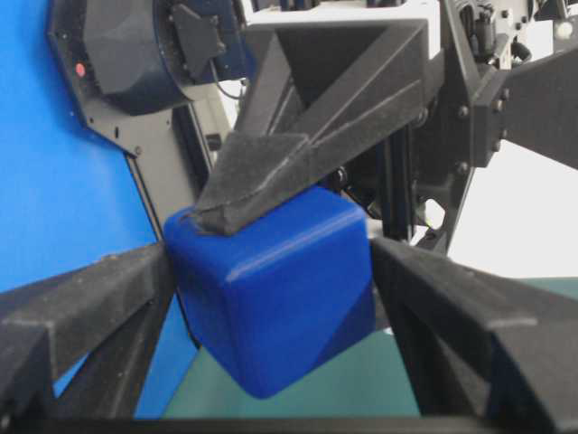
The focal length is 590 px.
### depth from camera for point (452,336)
[meters]
0.106

### how far between point (228,344) and point (203,313)
[meters]
0.012

### Is point (417,48) farther from the camera than point (210,280), or is it the other way around?
point (417,48)

### Is point (37,16) nearer to the camera than point (257,348), or the other way round?
point (257,348)

### How much is the distance from point (257,348) to point (452,336)? [meters]
0.048

